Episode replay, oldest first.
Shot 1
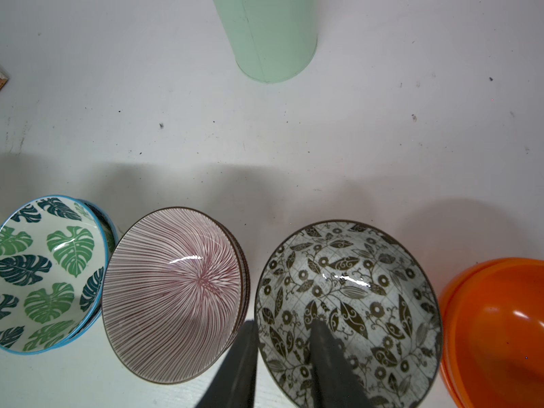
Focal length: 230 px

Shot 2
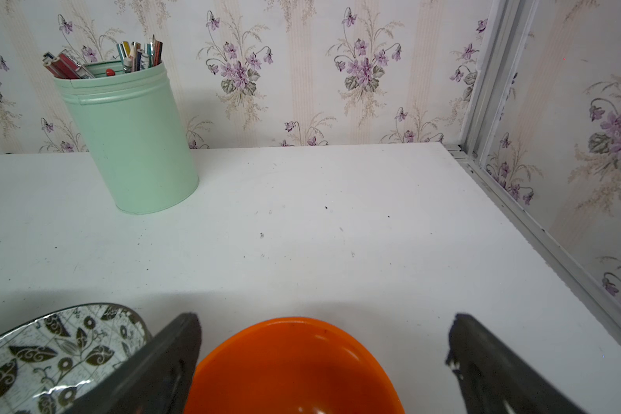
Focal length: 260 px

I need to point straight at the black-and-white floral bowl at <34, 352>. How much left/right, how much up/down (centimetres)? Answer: 16.9 centimetres to the left; 6.7 centimetres down
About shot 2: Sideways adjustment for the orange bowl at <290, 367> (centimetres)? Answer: 1.7 centimetres to the left
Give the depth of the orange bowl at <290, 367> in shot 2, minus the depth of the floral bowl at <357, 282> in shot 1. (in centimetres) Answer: -3.5 centimetres
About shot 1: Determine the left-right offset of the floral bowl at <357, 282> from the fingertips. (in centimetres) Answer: 6.5 centimetres to the right
